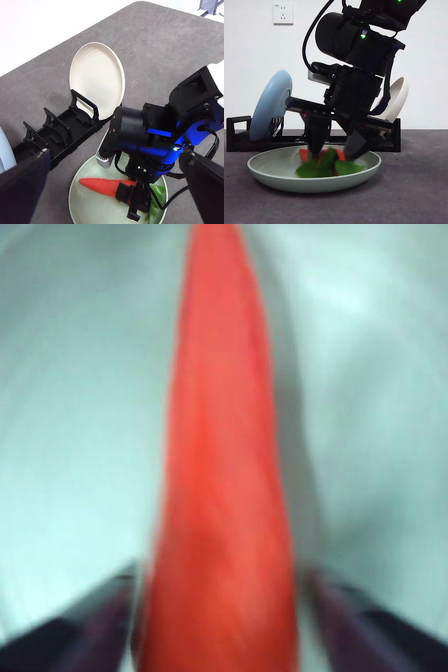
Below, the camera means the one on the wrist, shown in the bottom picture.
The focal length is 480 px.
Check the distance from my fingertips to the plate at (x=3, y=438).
Straight-line range from the fingertips to the plate at (x=3, y=438): 8.9 centimeters.
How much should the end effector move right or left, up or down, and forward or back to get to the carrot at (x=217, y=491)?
To bring the fingertips to the carrot at (x=217, y=491), the gripper must move 0.2 centimeters to the left, 3.1 centimeters up and 1.4 centimeters back.
